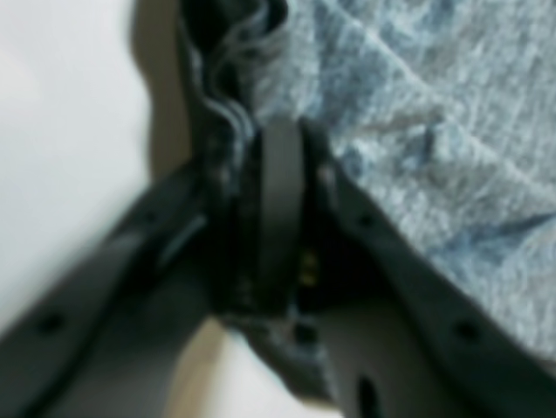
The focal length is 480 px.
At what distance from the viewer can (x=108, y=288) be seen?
6.9 cm

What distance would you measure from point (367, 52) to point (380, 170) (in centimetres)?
3.2

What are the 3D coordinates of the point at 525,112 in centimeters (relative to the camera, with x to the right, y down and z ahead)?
(7.7, -3.0, 14.9)

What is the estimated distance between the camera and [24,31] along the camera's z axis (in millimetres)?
97

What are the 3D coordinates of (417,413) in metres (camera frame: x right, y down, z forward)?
(0.019, 0.027, 0.067)

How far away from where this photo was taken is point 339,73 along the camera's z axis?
121 mm

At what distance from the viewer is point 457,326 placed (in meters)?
0.067

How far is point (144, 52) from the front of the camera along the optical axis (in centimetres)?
10.8

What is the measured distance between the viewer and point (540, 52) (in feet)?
0.484

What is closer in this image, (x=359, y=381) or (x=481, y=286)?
(x=359, y=381)

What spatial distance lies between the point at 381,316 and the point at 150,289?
0.037 metres

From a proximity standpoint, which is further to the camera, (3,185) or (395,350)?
(3,185)

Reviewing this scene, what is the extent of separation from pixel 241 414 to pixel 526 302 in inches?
3.95

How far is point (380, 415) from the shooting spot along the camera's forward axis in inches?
3.10

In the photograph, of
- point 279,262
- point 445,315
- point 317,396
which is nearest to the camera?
point 445,315

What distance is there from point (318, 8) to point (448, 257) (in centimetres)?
8.1

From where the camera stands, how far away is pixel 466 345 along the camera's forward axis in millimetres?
63

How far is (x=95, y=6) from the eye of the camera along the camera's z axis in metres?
0.102

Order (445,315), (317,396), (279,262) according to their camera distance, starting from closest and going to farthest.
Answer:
(445,315)
(279,262)
(317,396)

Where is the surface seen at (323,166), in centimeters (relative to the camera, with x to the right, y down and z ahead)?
(0.9, -0.9, 9.7)

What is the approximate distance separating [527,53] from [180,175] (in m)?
0.115

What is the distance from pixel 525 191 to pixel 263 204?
99 millimetres
